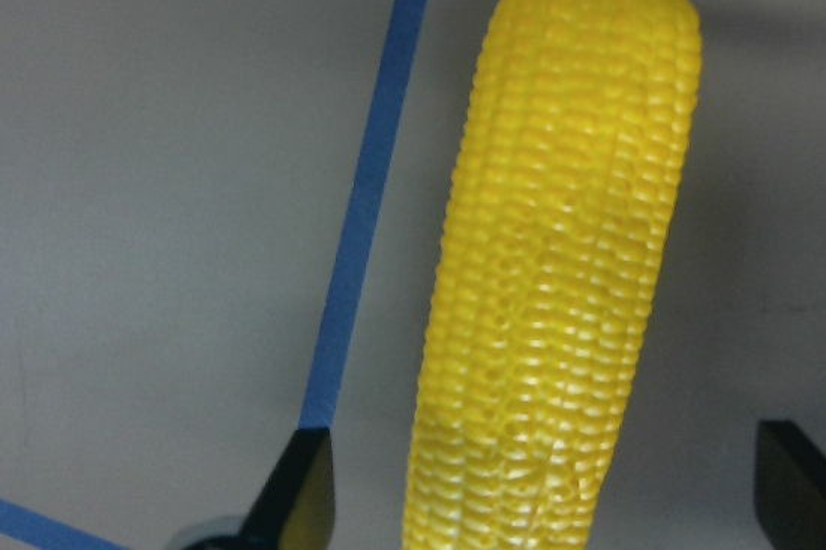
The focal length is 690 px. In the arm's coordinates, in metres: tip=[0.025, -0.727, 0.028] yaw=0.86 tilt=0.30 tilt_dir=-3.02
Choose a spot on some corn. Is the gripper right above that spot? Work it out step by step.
Corn: at (588, 69)
Where the gripper would land: (537, 441)
Offset right in the image: about 0.015 m
Offset up in the image: about 0.082 m
Image right, in the arm's axes = (cos(yaw), sin(yaw)) = (cos(0.86), sin(0.86)) = (0.652, 0.758)
Image up, in the arm's axes = (-sin(yaw), cos(yaw)) = (-0.758, 0.652)
Move = offset right * image right + offset up * image up = 0.015 * (0.652, 0.758) + 0.082 * (-0.758, 0.652) = (-0.052, 0.065) m
Target = tip + move = (0.025, -0.727) + (-0.052, 0.065) = (-0.027, -0.662) m
Distance to move = sqrt((-0.052)^2 + 0.065^2) = 0.083 m
Lined up (within 0.02 m)? 0.083 >= 0.02, so no
